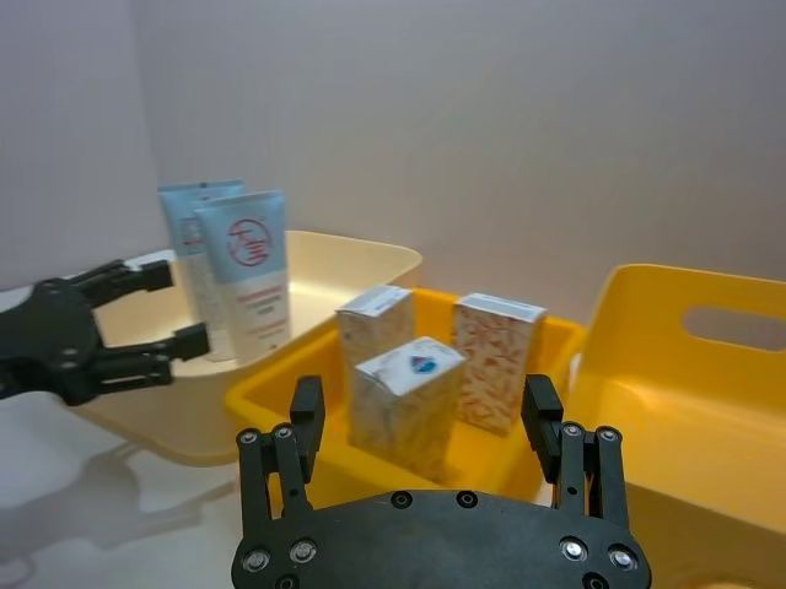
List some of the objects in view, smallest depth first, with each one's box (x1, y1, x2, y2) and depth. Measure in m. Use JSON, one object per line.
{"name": "small patterned box", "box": [350, 337, 464, 480], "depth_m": 0.259}
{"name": "cream plastic bin", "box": [75, 231, 422, 465], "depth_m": 0.327}
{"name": "small patterned box", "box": [337, 285, 414, 393], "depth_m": 0.348}
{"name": "yellow plastic bin", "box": [226, 290, 582, 507], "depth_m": 0.353}
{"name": "small patterned box", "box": [453, 293, 547, 434], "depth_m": 0.357}
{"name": "light blue tube", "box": [195, 190, 290, 363], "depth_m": 0.387}
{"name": "yellow plastic bin", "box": [566, 265, 786, 589], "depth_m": 0.406}
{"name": "light blue tube", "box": [158, 180, 244, 361], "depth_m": 0.439}

